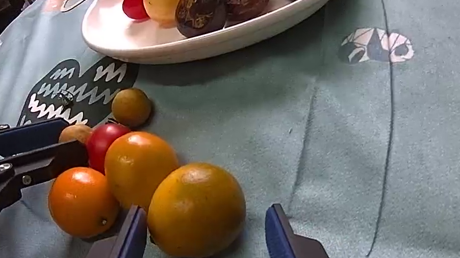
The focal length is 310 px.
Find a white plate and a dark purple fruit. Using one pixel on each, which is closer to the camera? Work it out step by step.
White plate: pixel (108, 30), depth ≈ 27.9 cm
Dark purple fruit: pixel (202, 6), depth ≈ 20.6 cm
Comparison: 20.6 < 27.9
Answer: dark purple fruit
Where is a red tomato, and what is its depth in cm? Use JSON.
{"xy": [103, 135], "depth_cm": 17.5}
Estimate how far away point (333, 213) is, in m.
0.120
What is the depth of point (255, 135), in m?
0.162
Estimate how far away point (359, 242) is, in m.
0.107
